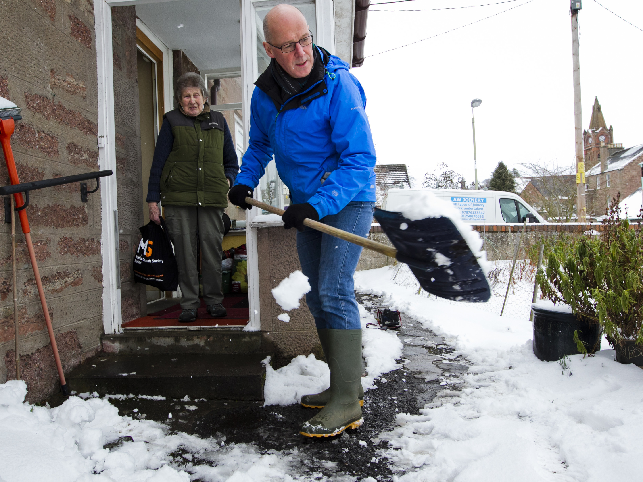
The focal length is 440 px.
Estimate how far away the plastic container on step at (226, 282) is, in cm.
498.4
